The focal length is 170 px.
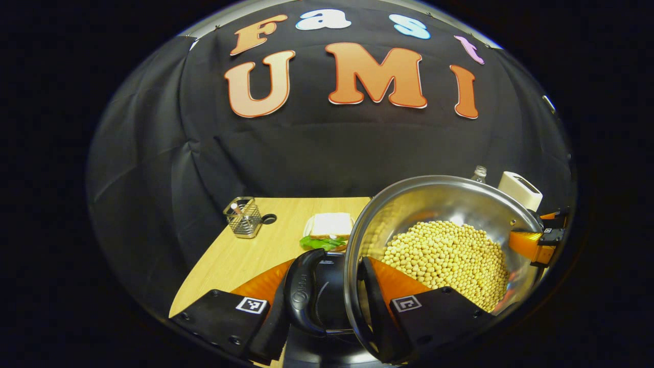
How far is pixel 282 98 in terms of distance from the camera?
49.3 centimetres

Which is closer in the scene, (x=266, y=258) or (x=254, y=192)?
(x=266, y=258)

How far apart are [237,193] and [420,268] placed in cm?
82.1

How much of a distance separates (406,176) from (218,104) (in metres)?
0.872

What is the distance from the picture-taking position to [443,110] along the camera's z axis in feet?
1.451

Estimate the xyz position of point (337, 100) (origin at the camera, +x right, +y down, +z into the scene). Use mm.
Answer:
(39, -333, 500)

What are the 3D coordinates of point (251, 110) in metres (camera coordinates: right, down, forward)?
(-0.284, -0.320, 0.515)

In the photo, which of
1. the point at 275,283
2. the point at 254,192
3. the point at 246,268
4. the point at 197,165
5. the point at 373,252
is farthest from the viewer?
the point at 254,192

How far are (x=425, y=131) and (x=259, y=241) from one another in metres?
0.716

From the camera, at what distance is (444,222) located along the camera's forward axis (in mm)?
169

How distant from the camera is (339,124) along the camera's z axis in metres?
0.549

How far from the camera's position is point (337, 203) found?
0.598 metres

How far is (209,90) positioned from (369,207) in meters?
0.811

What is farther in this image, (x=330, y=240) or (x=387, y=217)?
(x=330, y=240)

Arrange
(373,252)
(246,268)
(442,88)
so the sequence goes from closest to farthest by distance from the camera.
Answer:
(373,252) < (246,268) < (442,88)

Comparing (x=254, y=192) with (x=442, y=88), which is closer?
(x=442, y=88)

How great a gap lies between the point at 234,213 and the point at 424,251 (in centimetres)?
45.5

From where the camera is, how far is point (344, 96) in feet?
1.611

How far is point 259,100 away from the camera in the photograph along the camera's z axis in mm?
496

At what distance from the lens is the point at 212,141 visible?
0.587m

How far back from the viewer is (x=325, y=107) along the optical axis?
518mm

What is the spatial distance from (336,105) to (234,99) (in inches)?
15.94

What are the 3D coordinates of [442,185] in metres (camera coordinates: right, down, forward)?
(0.140, 0.002, 0.162)
